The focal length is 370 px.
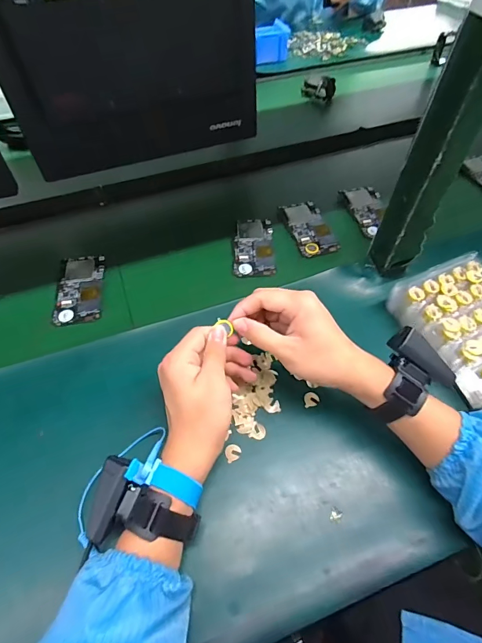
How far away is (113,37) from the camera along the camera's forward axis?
0.495 m

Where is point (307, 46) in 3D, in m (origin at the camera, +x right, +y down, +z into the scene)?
(0.192, -0.787, 1.062)

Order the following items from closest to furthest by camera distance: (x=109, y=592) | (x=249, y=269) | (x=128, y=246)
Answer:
(x=109, y=592) → (x=249, y=269) → (x=128, y=246)

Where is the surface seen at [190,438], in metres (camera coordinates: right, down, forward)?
(-0.046, 0.108, 0.340)

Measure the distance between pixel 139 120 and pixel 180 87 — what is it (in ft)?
0.266

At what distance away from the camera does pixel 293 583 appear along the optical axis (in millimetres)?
349

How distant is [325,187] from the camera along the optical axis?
86.7cm

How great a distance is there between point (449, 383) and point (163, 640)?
13.56 inches

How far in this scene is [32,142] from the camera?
53.8 centimetres

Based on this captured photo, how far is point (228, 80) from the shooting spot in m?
0.599

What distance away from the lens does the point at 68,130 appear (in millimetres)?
533

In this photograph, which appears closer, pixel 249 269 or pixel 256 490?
pixel 256 490

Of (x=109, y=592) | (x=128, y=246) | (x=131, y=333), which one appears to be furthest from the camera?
(x=128, y=246)

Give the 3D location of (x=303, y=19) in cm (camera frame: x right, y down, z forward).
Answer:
(20.6, -99.5, 122.4)

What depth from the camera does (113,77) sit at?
52.1 cm

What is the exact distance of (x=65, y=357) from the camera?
45.1cm

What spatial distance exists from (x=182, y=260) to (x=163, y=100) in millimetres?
244

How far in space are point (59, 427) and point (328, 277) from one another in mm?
405

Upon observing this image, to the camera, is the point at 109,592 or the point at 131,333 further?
the point at 131,333

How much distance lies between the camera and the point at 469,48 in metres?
0.320

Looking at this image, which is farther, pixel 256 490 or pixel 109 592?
pixel 256 490

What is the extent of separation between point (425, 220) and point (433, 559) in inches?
14.64

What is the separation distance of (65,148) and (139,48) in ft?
0.568
